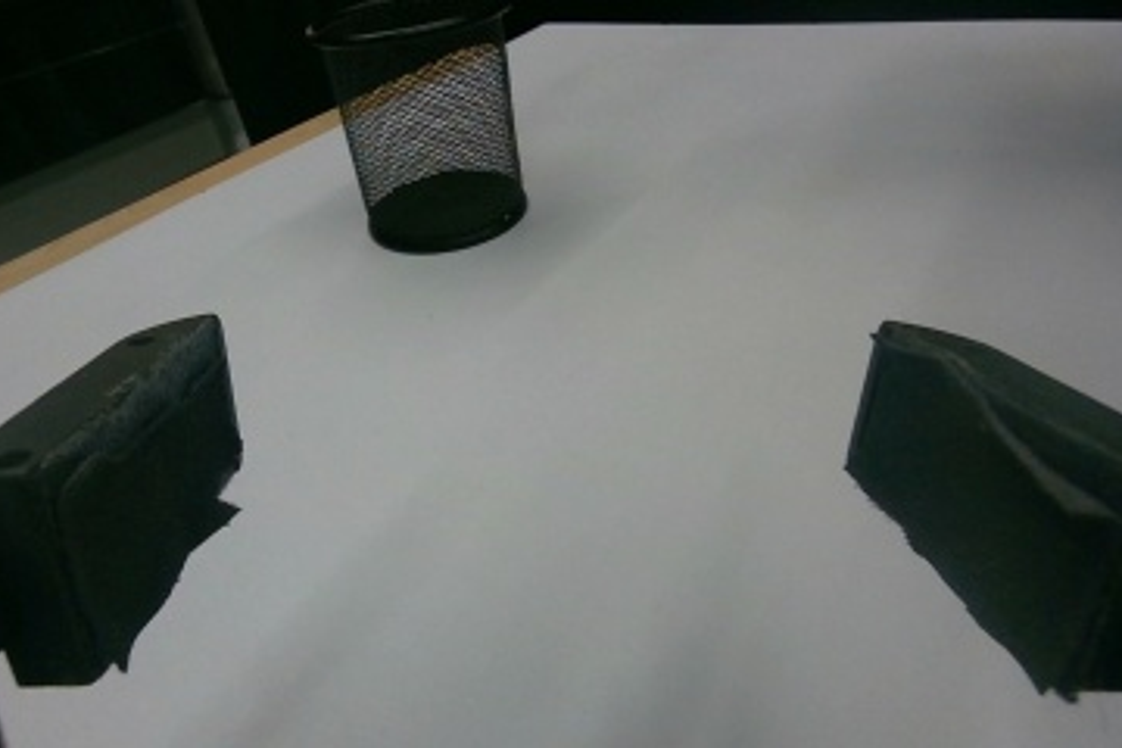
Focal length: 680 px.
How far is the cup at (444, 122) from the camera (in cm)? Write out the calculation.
Actual size ≈ 7.8 cm
Opposite edges: (343, 131), (514, 117)
Apparent size = √((514 - 343)² + (131 - 117)²) = 172 px
Depth = focal length · actual size / apparent size = 680 · 7.8 / 172 = 30.8 cm
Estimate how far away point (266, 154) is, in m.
0.547
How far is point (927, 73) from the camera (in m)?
0.424
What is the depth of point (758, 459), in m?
0.199
